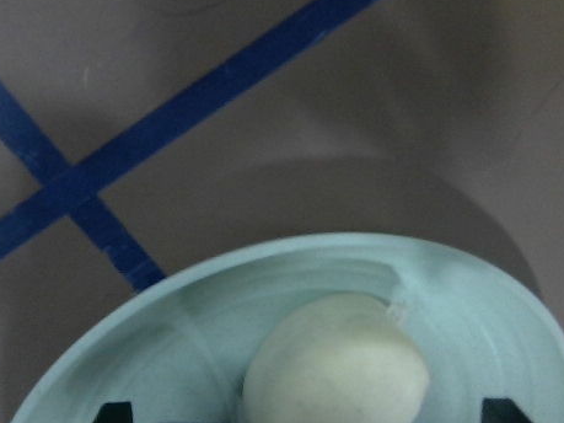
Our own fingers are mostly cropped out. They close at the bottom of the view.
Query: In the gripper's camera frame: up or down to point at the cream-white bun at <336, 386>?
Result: up
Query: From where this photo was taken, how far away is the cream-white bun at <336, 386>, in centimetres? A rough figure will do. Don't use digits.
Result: fifteen centimetres
